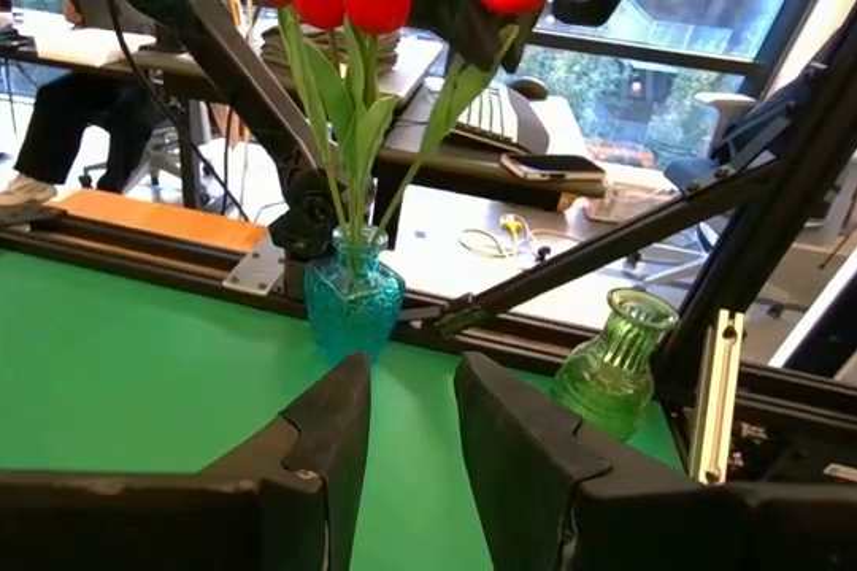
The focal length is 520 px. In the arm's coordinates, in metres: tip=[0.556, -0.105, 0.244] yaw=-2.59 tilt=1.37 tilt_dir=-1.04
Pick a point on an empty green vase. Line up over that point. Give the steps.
Empty green vase: pixel (616, 357)
Where the gripper would land: below the picture
Offset right in the picture ~ 0.206 m
Offset up in the picture ~ 0.223 m
Picture right, in the arm's axes = (cos(yaw), sin(yaw)) = (cos(-2.59), sin(-2.59)) = (-0.852, -0.524)
Picture up, in the arm's axes = (-sin(yaw), cos(yaw)) = (0.524, -0.852)
Move = offset right * picture right + offset up * picture up = 0.206 * (-0.852, -0.524) + 0.223 * (0.524, -0.852) = (-0.059, -0.298) m
New position = tip + move = (0.556, -0.105) + (-0.059, -0.298) = (0.497, -0.403) m
Distance to move = sqrt((-0.059)**2 + (-0.298)**2) = 0.304 m
Lined up before moving (within 0.02 m)? 0.304 >= 0.02, so no
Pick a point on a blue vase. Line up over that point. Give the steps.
Blue vase: pixel (354, 302)
Where the gripper would land: below the picture
Offset right in the picture ~ 0.005 m
Offset up in the picture ~ 0.281 m
Picture right, in the arm's axes = (cos(yaw), sin(yaw)) = (cos(-2.59), sin(-2.59)) = (-0.852, -0.524)
Picture up, in the arm's axes = (-sin(yaw), cos(yaw)) = (0.524, -0.852)
Move = offset right * picture right + offset up * picture up = 0.005 * (-0.852, -0.524) + 0.281 * (0.524, -0.852) = (0.143, -0.242) m
New position = tip + move = (0.556, -0.105) + (0.143, -0.242) = (0.699, -0.347) m
Distance to move = sqrt(0.143**2 + (-0.242)**2) = 0.281 m
Lined up before moving (within 0.02 m)? 0.281 >= 0.02, so no
